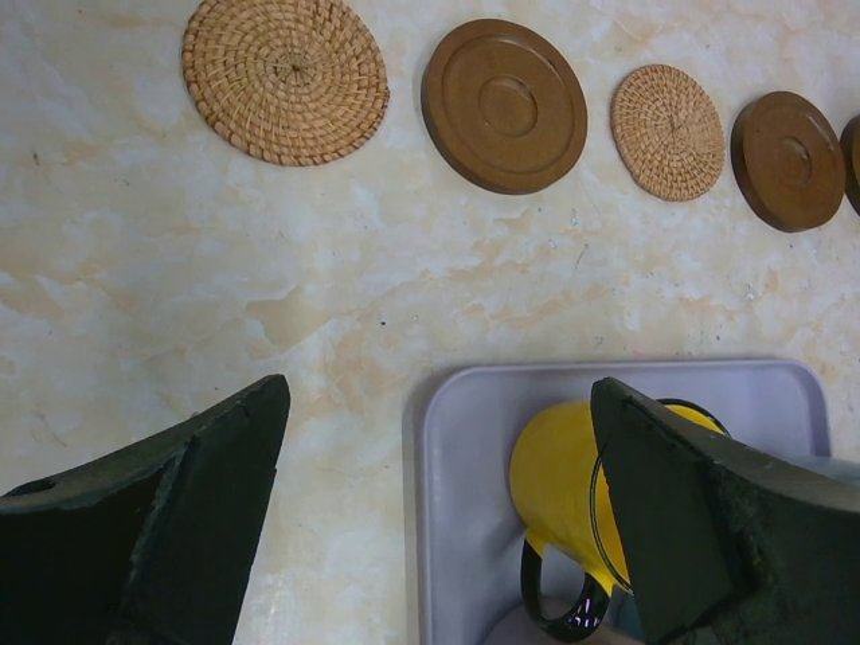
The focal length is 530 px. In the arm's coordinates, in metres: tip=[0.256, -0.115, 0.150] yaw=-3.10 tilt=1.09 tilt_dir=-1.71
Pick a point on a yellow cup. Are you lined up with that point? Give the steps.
Yellow cup: at (558, 491)
Going straight down, the gripper lands at: (359, 405)
Gap right in the image ≈ 0.084 m
Gap up in the image ≈ -0.041 m
Image right, in the arm's axes = (cos(yaw), sin(yaw)) = (cos(-3.10), sin(-3.10)) = (-0.999, -0.042)
Image up, in the arm's axes = (-sin(yaw), cos(yaw)) = (0.042, -0.999)
Move = gap right × image right + gap up × image up = 0.084 × (-0.999, -0.042) + (-0.041) × (0.042, -0.999) = (-0.086, 0.037) m
Target = tip + move = (0.256, -0.115) + (-0.086, 0.037) = (0.170, -0.078) m
Length of the move = √((-0.086)² + 0.037²) = 0.094 m
Lined up (within 0.02 m)? 0.094 ≥ 0.02, so no
